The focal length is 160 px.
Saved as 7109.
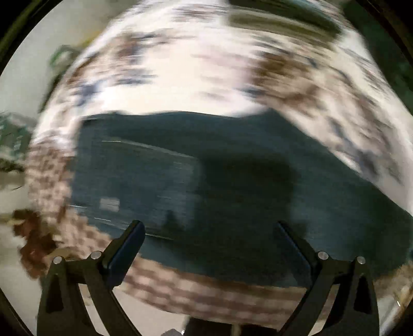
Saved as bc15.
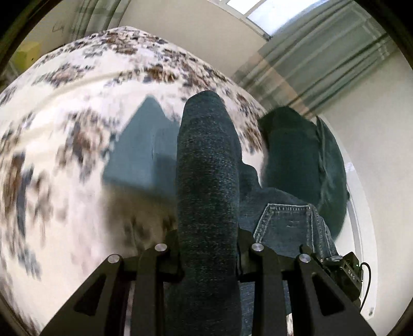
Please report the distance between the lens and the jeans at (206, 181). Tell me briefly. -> The depth is 3.2 in.
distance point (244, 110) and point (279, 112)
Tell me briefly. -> About 8.4 in.
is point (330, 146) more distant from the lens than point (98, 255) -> Yep.
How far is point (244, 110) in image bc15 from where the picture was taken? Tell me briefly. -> About 34.4 in.
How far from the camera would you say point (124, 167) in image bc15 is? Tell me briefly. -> I'd say 9.3 in.
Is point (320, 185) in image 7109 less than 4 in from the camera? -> Nope.
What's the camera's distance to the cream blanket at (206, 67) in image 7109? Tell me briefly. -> Roughly 8.9 in from the viewpoint.
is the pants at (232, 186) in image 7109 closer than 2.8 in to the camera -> Nope.
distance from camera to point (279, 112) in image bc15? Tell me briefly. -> Looks like 30.2 in.
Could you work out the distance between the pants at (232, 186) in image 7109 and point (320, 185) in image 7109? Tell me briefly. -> Estimated: 4.6 in.
